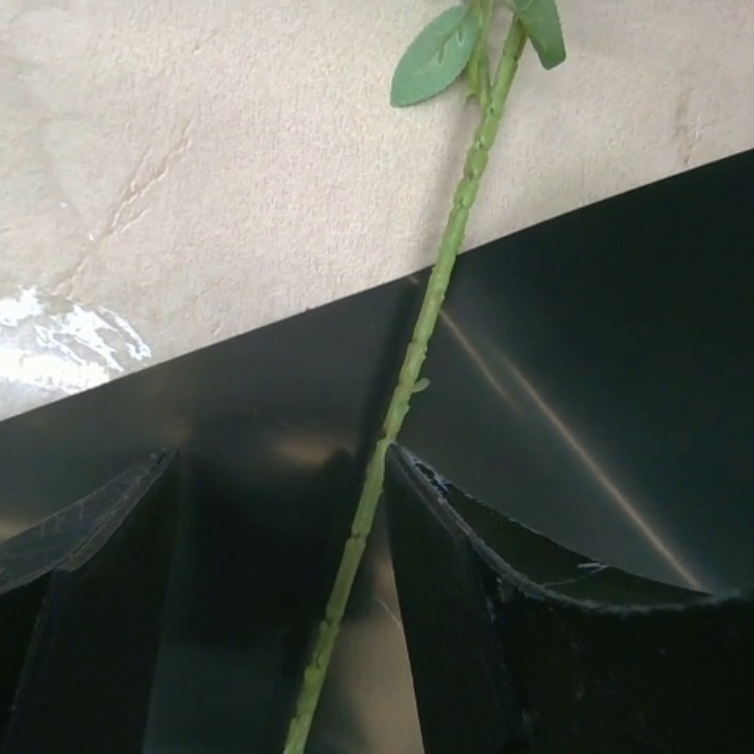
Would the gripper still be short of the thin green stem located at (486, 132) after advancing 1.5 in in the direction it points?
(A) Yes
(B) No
A
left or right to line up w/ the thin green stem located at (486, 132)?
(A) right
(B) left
A
